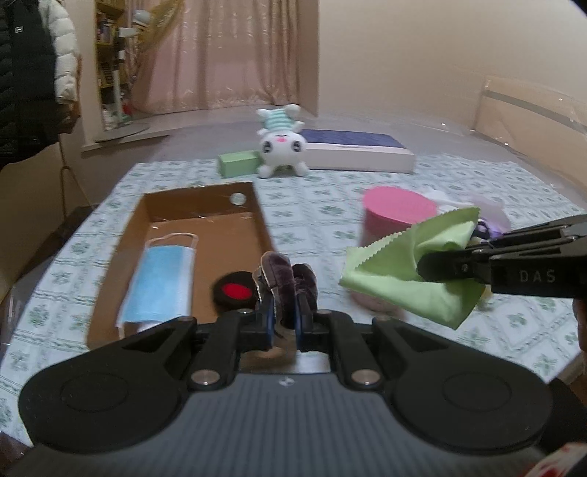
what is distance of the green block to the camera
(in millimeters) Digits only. 692
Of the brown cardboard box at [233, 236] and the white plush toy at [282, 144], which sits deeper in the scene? white plush toy
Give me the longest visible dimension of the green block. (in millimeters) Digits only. 115
